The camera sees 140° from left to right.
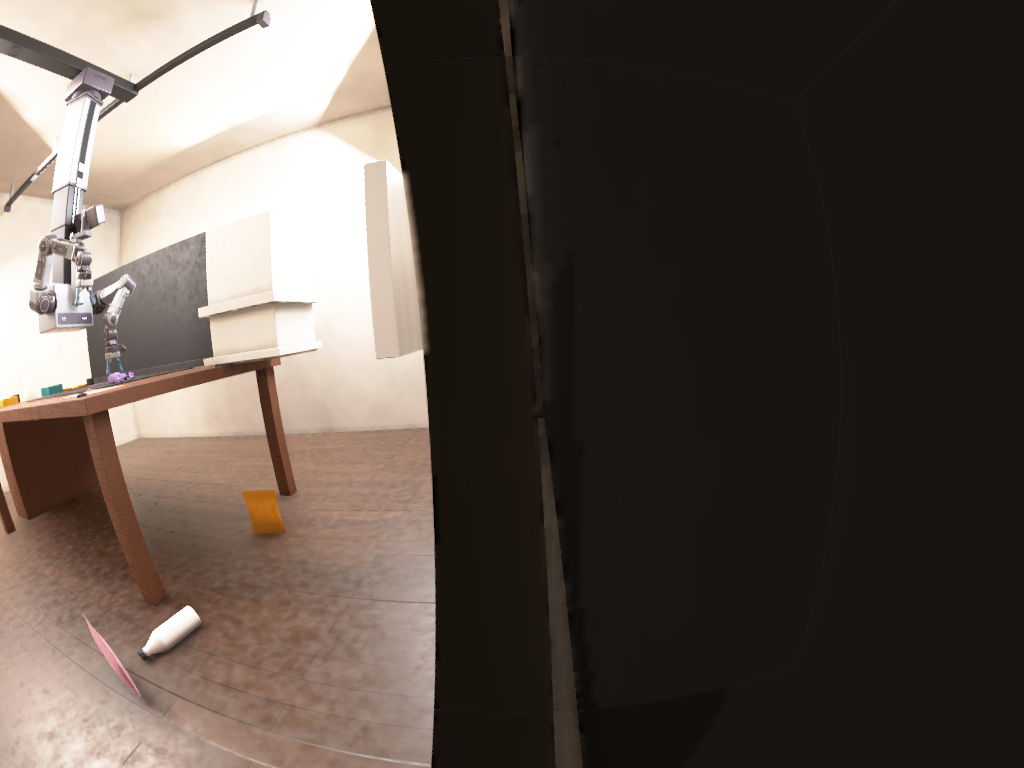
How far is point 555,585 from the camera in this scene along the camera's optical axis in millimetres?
1131

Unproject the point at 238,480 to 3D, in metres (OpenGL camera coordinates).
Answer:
(-1.666, -0.588, -2.123)

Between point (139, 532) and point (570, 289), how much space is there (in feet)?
4.84

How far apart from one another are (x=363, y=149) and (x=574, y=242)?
324.8 centimetres

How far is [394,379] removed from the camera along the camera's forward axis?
310.0 centimetres

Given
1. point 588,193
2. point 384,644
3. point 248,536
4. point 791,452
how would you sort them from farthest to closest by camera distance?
point 248,536 → point 384,644 → point 588,193 → point 791,452

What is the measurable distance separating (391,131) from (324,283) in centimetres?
132.4

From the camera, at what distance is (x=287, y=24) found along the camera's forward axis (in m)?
1.46

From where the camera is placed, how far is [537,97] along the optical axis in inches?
22.57

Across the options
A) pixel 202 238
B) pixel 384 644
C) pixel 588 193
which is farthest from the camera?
pixel 202 238

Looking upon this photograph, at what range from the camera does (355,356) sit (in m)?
3.08

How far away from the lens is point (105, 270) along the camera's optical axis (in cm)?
284.1

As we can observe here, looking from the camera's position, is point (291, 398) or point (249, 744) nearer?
point (249, 744)

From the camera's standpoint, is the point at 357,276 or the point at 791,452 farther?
the point at 357,276

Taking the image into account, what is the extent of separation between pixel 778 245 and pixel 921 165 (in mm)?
35

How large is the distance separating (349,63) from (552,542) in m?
2.97

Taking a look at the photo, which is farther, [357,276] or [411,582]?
[357,276]

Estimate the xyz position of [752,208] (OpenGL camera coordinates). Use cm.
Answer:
(4.6, 3.4, -6.6)

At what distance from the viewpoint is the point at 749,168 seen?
2.51 inches

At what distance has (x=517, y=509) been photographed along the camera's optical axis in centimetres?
7.8

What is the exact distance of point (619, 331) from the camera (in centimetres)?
20.7

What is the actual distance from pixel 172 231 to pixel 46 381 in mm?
1958

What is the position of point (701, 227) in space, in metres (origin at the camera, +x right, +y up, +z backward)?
(0.047, 0.039, -0.092)
